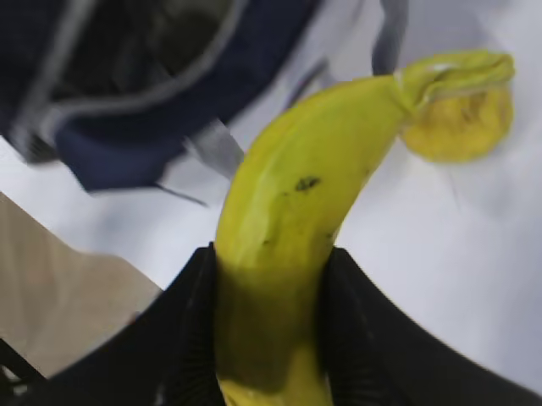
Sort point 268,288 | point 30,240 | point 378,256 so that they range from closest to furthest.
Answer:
point 268,288 < point 378,256 < point 30,240

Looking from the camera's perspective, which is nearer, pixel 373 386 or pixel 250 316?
pixel 373 386

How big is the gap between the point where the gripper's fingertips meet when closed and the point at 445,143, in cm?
19.6

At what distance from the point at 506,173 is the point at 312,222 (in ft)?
0.880

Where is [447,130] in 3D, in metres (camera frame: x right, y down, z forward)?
(0.110, -0.036, 0.264)

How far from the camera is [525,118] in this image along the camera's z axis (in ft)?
1.007

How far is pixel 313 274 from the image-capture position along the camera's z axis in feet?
0.334

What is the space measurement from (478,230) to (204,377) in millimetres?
282

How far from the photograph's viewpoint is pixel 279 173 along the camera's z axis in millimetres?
96

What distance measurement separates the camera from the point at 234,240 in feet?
0.327

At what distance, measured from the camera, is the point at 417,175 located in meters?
0.325

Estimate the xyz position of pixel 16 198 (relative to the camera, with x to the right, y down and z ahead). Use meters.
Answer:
(-0.255, 0.011, 0.418)

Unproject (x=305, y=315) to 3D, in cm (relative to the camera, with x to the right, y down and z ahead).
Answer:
(0.8, 3.1, 10.1)

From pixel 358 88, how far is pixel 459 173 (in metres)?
0.245

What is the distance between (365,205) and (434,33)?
5.60 inches

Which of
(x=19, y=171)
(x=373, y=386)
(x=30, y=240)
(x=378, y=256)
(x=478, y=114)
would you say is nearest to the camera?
(x=373, y=386)

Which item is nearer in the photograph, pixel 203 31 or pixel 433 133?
pixel 433 133

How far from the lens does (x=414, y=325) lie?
0.079 meters

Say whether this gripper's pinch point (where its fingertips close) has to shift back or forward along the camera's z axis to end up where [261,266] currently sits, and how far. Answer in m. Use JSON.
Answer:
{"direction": "back", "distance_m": 0.025}

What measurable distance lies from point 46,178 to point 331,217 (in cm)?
38.8

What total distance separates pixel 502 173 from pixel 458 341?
13.1cm

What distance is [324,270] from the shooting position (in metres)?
0.105

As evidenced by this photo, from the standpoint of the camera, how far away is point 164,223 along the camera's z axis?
0.377 meters

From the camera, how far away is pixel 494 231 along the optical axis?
312 millimetres

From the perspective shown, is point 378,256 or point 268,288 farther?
point 378,256

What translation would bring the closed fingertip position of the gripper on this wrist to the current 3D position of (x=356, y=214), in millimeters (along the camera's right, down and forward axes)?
(69, -3, 215)

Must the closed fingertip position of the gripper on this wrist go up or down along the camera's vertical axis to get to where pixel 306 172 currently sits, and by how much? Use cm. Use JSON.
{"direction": "up", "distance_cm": 2.9}
